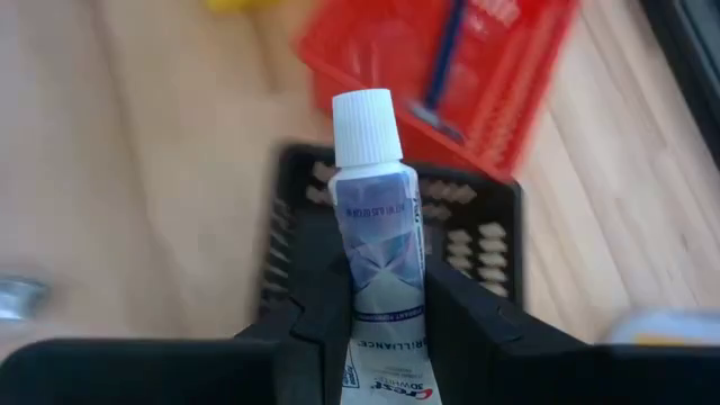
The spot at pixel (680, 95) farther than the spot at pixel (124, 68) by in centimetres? 10.0 cm
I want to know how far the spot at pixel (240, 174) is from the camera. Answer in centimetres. 19.0 cm
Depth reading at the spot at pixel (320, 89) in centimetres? 18.3 cm
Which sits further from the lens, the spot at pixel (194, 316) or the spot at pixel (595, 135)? The spot at pixel (595, 135)
